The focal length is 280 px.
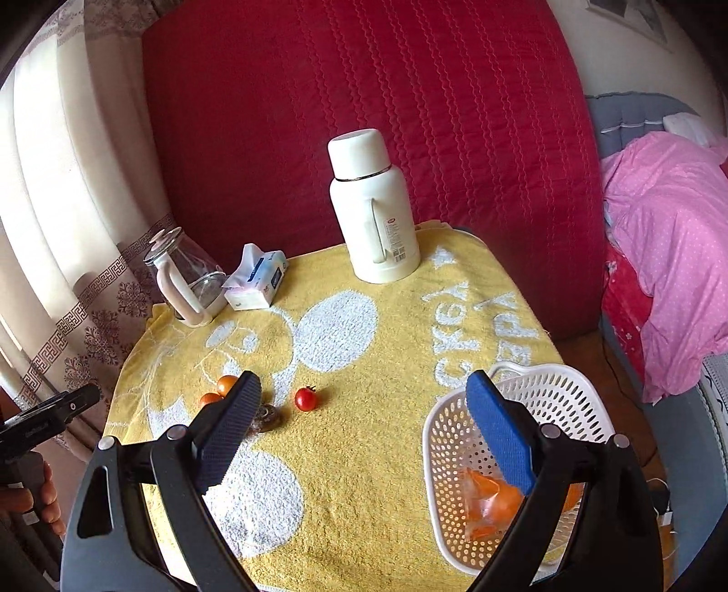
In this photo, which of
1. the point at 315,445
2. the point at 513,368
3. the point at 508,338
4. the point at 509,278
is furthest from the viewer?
the point at 509,278

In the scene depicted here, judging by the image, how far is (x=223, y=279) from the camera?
0.59 meters

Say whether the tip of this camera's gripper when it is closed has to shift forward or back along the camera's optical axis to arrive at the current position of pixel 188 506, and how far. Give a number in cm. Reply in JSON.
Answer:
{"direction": "back", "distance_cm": 8.4}

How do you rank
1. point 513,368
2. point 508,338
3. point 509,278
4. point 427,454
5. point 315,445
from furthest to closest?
point 509,278
point 508,338
point 315,445
point 513,368
point 427,454

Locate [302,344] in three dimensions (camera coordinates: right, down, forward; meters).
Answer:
(-0.088, 0.069, 0.411)

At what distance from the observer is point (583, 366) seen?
881 millimetres

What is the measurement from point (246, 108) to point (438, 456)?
111.4 centimetres

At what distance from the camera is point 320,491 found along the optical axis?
0.25 m

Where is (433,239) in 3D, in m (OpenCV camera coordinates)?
(0.144, -0.118, 0.532)

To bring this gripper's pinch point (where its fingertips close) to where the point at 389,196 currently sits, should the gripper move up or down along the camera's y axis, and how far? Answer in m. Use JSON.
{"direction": "up", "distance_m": 0.188}

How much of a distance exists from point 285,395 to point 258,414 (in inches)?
2.03

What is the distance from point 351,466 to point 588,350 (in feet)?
4.00

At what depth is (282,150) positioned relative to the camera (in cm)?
85.6

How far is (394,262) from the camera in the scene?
0.46 m

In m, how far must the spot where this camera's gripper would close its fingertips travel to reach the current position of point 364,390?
0.22

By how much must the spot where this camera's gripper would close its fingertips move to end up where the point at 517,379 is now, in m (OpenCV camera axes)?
(0.140, 0.036, 0.089)

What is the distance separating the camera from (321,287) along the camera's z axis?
517mm

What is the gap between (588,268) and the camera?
2.817ft

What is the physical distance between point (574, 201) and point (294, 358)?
1.07 metres

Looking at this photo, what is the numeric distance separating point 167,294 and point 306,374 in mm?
291

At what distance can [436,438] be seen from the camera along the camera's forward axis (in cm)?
21.3

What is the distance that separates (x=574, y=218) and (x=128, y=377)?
4.744ft

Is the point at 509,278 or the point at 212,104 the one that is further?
the point at 212,104

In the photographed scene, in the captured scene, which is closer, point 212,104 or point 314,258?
point 314,258

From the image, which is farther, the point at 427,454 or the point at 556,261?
the point at 556,261

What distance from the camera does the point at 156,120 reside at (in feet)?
2.58

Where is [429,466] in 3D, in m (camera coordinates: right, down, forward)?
(0.053, 0.128, 0.182)
